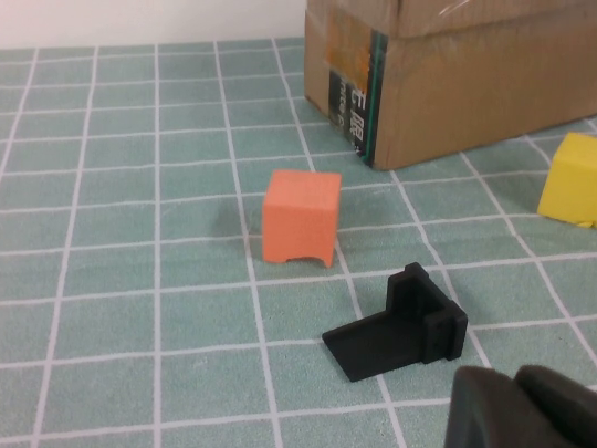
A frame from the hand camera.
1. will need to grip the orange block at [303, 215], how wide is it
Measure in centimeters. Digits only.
3.7
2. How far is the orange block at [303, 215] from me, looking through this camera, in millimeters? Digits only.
328
